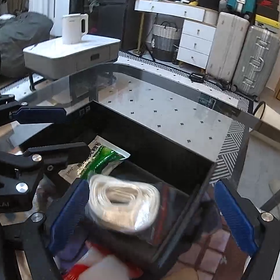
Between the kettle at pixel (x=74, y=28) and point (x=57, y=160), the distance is 49.6 inches.
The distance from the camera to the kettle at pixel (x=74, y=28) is 39.8 inches.
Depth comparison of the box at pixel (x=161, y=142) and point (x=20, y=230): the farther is the box at pixel (x=161, y=142).
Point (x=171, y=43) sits 69.4 inches from the camera.
